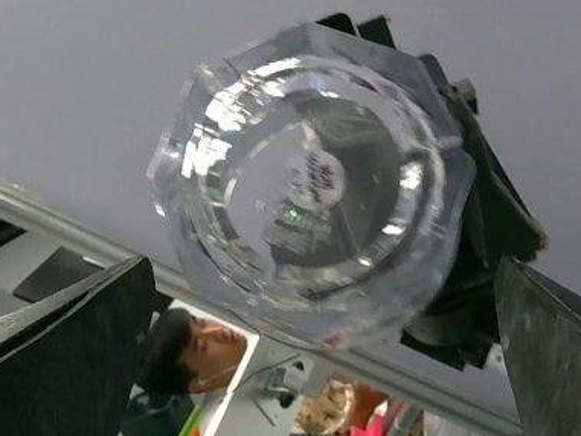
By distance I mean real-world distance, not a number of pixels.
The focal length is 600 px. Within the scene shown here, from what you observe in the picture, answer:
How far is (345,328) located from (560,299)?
0.138 feet

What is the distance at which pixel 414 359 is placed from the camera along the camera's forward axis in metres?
0.781

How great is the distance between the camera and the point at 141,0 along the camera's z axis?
2.347 feet

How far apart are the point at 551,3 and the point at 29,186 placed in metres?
0.690

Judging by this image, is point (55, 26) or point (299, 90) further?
point (55, 26)

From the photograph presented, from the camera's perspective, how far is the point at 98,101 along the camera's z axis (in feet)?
2.524

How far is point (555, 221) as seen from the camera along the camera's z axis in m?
0.689

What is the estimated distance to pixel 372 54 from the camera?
12.3 cm

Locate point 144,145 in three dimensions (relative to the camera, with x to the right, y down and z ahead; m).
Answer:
(-0.184, -0.092, 0.774)

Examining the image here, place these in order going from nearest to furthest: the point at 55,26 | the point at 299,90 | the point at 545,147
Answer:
the point at 299,90
the point at 545,147
the point at 55,26

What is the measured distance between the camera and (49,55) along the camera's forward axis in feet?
2.507

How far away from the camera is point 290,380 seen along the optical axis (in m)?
1.006

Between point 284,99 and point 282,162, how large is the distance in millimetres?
13

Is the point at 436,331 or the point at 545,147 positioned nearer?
the point at 436,331

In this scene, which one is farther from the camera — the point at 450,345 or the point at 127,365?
the point at 450,345

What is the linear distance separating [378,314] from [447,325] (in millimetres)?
192

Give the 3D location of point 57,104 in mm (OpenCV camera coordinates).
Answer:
(-295, -145, 783)

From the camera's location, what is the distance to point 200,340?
1585 mm

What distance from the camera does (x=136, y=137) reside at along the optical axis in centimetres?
77.4

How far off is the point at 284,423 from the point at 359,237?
1.022 m

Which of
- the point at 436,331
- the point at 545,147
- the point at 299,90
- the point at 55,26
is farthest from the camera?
the point at 55,26

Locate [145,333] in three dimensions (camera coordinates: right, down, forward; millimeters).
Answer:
(-35, 28, 151)

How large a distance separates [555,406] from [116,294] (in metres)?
0.090
